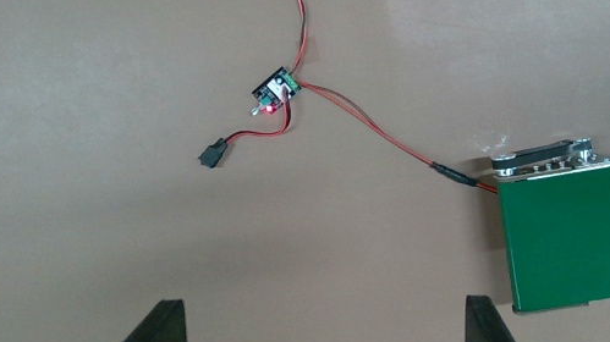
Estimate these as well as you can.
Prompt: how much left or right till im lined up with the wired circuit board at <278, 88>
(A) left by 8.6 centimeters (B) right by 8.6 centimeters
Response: (A)

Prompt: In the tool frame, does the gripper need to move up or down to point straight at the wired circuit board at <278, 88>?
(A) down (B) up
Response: (B)

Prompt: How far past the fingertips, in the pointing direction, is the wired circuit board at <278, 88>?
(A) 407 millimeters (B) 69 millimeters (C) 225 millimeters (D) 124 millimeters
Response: (A)

